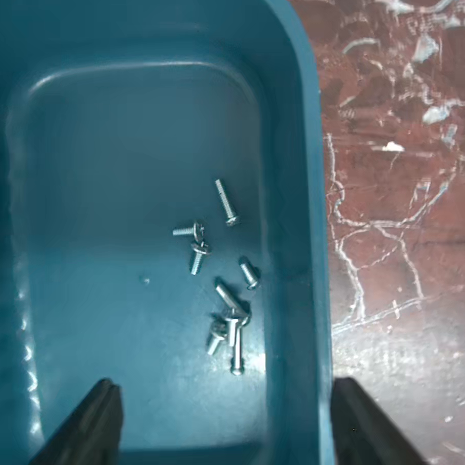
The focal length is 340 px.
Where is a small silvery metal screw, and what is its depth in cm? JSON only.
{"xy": [227, 205], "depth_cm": 17.7}
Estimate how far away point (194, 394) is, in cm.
18.5
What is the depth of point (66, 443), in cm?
6.9
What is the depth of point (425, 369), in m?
0.18
